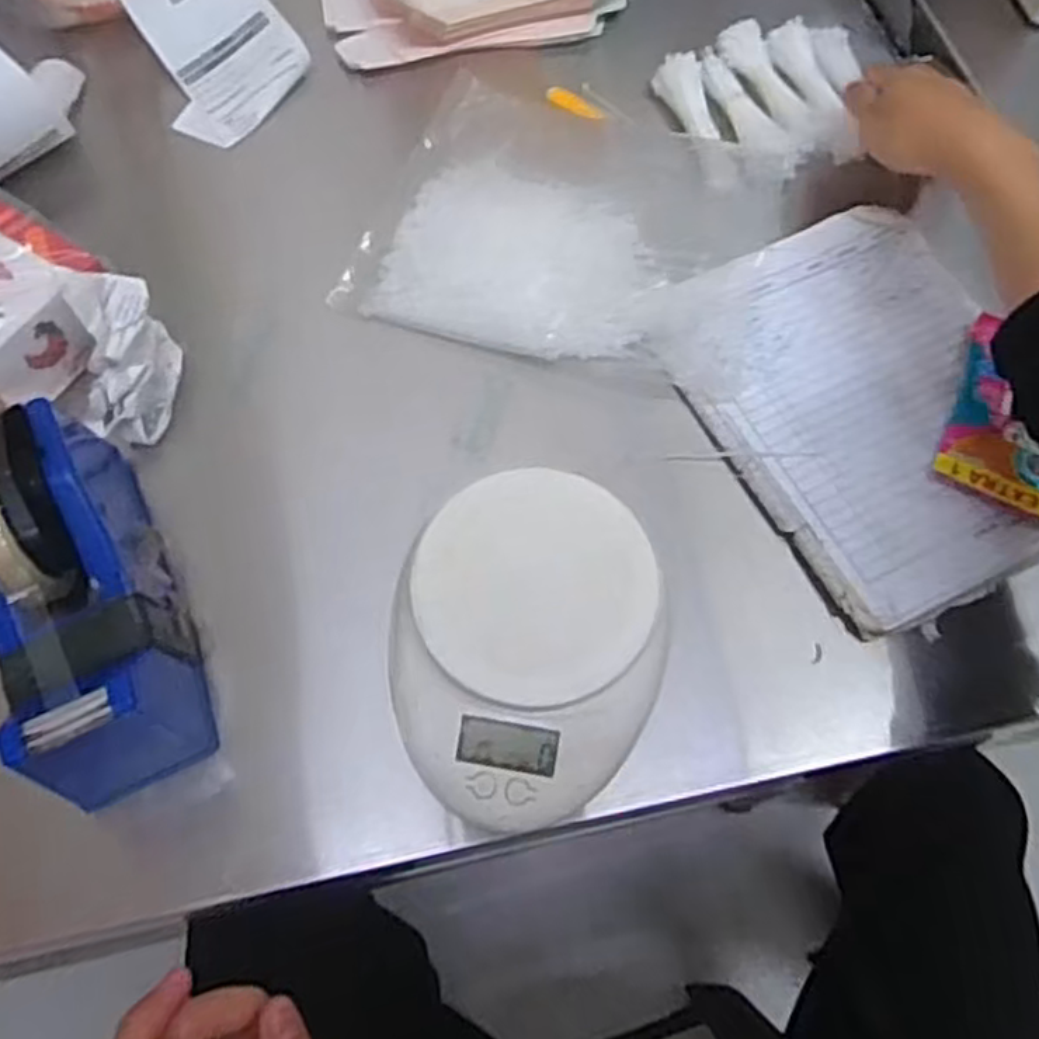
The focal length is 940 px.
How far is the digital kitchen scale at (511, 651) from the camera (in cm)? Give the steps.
Endpoints: (527, 468), (527, 832)
Real span ≈ 15.7 cm
Apparent span = 832 - 468 = 364 px
Depth = focal length × real span / apparent span = 940 × 15.7 / 364 = 40.5 cm
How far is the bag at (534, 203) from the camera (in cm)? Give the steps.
Endpoints: (423, 135), (783, 234)
Real span ≈ 21.1 cm
Apparent span = √((783 - 423)² + (234 - 135)²) = 373 px
Depth = focal length × real span / apparent span = 940 × 21.1 / 373 = 53.2 cm
